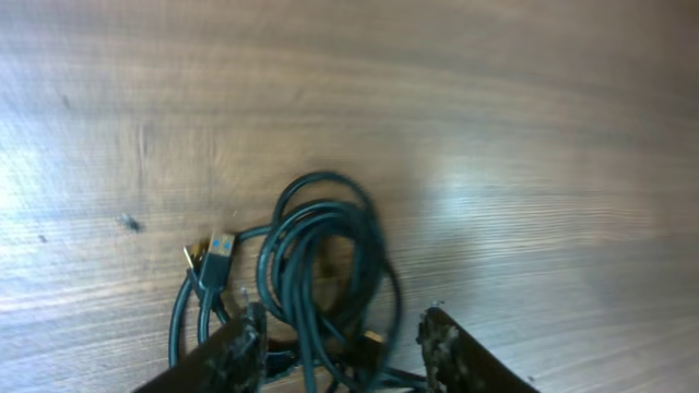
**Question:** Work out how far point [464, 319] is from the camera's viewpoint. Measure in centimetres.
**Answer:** 29.2

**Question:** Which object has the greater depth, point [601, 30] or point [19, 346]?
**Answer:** point [601, 30]

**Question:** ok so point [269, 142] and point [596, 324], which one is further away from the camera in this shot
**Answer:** point [596, 324]

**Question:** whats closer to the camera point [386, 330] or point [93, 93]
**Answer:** point [93, 93]

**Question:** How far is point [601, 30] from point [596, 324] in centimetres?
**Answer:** 30.3

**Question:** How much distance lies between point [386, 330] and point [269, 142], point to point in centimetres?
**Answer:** 15.8

